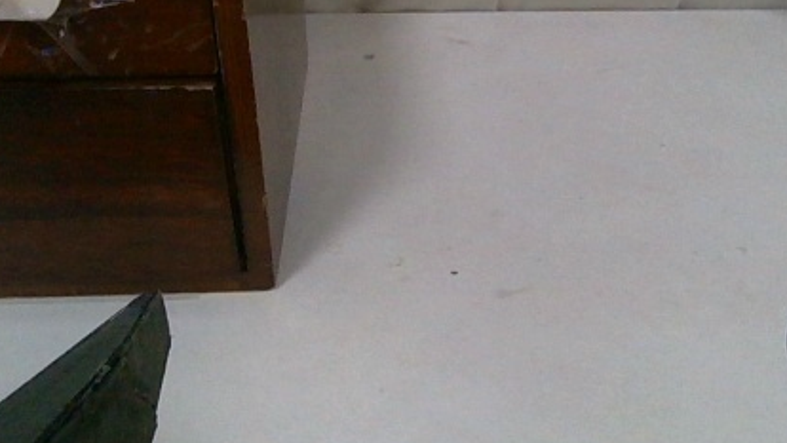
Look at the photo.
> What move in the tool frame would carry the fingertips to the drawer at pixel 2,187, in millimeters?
179 mm left, 110 mm down, 191 mm forward
